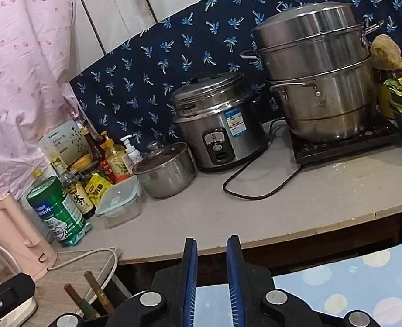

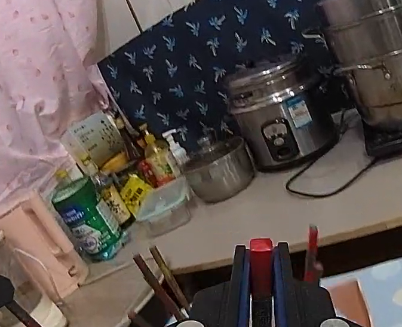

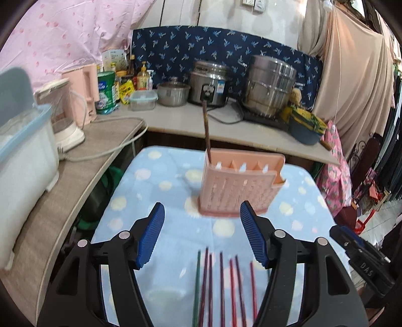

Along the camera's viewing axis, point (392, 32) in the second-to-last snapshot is 60.1 cm out.
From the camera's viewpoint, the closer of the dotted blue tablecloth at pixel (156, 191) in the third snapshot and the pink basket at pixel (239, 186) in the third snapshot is the pink basket.
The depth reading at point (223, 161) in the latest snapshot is 32.6 cm.
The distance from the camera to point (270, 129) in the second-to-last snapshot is 87.6 cm.
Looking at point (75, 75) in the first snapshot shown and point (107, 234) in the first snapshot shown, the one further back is point (75, 75) in the first snapshot shown.
